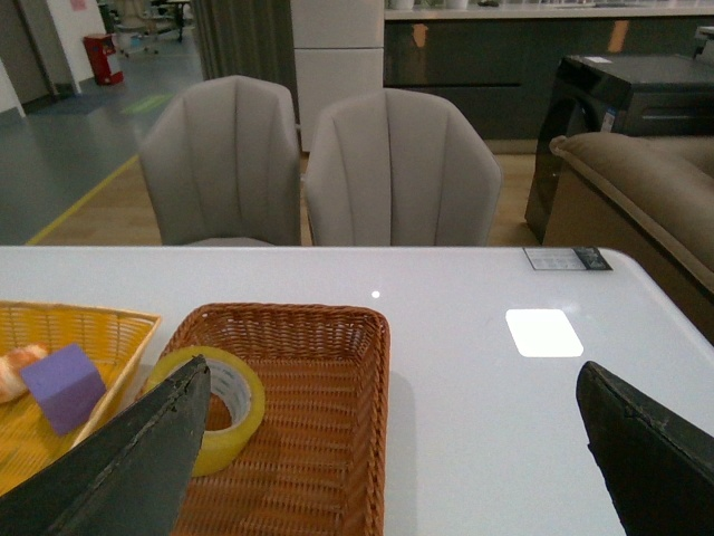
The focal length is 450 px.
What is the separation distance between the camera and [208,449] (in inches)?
15.61

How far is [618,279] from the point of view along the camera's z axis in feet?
2.47

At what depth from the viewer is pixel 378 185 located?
104.3cm

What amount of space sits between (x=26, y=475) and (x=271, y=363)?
0.26 m

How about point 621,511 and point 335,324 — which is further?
point 335,324

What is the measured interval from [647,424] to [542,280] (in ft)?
2.36

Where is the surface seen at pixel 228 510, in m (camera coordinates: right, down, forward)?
(-0.117, 0.214, 0.398)

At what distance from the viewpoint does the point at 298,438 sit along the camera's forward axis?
1.503 feet

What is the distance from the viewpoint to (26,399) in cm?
51.3

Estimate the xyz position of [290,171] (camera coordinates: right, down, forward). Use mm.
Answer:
(-169, -258, 1124)

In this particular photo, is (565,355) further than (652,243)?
No

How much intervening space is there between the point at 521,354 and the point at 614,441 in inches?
21.42

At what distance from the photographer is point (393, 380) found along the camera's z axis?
0.54m

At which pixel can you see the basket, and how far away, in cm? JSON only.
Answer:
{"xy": [322, 448], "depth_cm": 44.9}

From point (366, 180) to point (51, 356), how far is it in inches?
28.44

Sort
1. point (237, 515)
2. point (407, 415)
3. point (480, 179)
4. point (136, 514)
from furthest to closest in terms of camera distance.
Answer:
point (480, 179), point (407, 415), point (237, 515), point (136, 514)

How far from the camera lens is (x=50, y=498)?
6.1 cm

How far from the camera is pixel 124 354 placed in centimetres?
55.9
